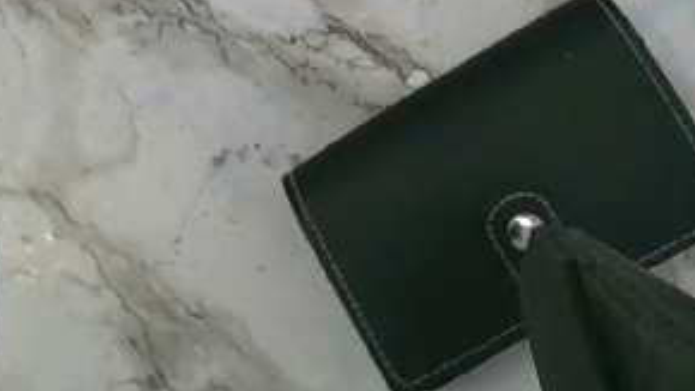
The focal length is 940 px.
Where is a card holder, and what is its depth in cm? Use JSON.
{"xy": [564, 125], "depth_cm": 25.2}
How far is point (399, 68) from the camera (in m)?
0.286
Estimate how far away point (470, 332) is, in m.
0.249
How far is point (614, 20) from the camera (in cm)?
25.5
